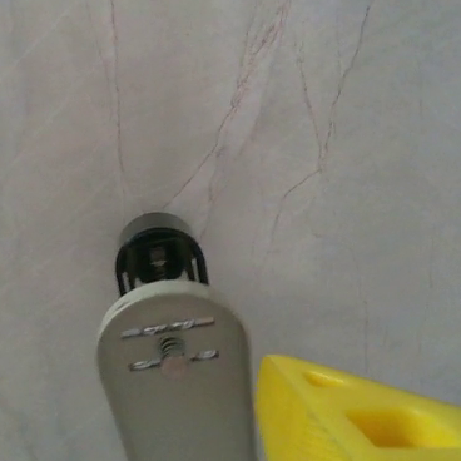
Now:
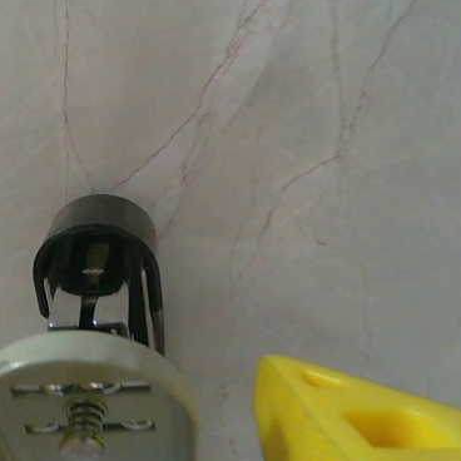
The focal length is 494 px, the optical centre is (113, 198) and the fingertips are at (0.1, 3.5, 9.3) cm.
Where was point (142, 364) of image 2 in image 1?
[212, 295]
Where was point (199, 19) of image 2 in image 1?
[210, 84]
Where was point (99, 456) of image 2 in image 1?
[186, 369]
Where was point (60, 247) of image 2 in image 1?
[131, 250]
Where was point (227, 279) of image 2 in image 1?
[252, 270]
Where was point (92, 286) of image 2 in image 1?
[160, 272]
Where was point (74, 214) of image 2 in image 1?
[137, 226]
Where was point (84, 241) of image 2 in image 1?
[144, 248]
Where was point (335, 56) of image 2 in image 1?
[307, 100]
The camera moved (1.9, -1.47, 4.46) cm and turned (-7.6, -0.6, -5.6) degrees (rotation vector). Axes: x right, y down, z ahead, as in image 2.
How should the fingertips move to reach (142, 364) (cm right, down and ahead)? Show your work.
Match in image 1: (212, 295)
Lens distortion: small
With the camera's turn undone = (212, 295) rotated by (7.6, 0.6, 5.6) degrees = (209, 238)
Shift in y = 238 − 364 = -126 px
Pixels from centre = 238 − 198 = 40 px
Depth = (focal length × move down − pixels from centre × move ahead) / shift = (494 × (-1.47) − 40 × 4.46) / (-126) = (-726.18 − 178.4) / (-126) = -904.58 / (-126) = 7.2 cm
Right of the camera = (x − centre x) × depth / focal length = (142 − 113) × 7.2 / 494 = 0.4 cm
Down from the camera = (y − centre y) × depth / focal length = (364 − 198) × 7.2 / 494 = 2.4 cm
Offset = (right, down, depth) − fingertips = (0.4, 2.4, 7.2) − (0.1, 3.5, 9.3) = (0.3, -1.1, -2.1) cm
Between the fingers? no
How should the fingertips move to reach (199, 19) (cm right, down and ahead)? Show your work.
Match in image 1: (210, 84)
Lens distortion: small
With the camera's turn undone = (210, 84) rotated by (7.6, 0.6, 5.6) degrees = (234, 23)
Shift in x = 234 − 199 = 35 px
Pixels from centre = 234 − 113 = 121 px
Depth = (focal length × move right − pixels from centre × move ahead) / shift = (494 × 1.9 − 121 × 4.46) / 35 = (938.6 − 539.66) / 35 = 398.94 / 35 = 11.4 cm
Right of the camera = (x − centre x) × depth / focal length = (199 − 113) × 11.4 / 494 = 2.0 cm
Down from the camera = (y − centre y) × depth / focal length = (19 − 198) × 11.4 / 494 = -4.1 cm
Offset = (right, down, depth) − fingertips = (2.0, -4.1, 11.4) − (0.1, 3.5, 9.3) = (1.9, -7.6, 2.1) cm
Between the fingers? no
